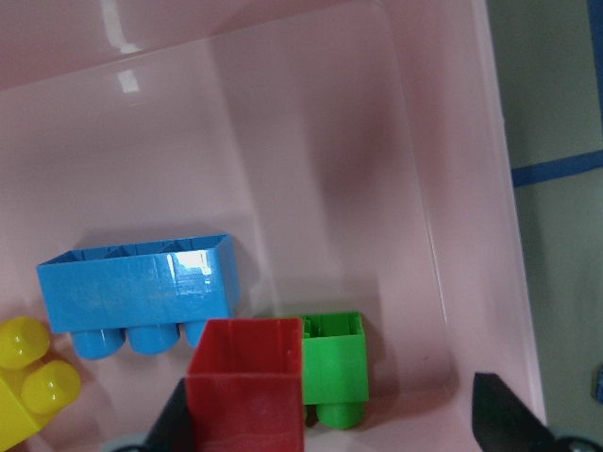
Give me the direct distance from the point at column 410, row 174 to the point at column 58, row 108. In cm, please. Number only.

20

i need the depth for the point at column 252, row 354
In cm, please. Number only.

15

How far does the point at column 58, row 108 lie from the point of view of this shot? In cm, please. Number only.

24

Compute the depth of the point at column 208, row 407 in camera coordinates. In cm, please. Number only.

13

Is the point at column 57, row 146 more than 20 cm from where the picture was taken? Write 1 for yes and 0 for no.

1

